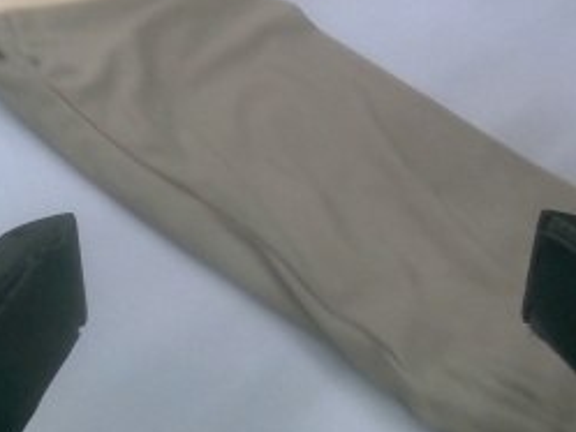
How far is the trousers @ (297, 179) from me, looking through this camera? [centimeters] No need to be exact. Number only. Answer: 24
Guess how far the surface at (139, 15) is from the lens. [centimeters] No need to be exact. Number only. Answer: 31
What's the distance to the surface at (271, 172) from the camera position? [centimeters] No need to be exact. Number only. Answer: 24
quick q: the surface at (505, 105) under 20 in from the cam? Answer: yep
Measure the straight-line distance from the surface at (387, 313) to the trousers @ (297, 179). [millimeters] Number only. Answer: 75
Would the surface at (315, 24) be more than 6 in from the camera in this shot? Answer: yep
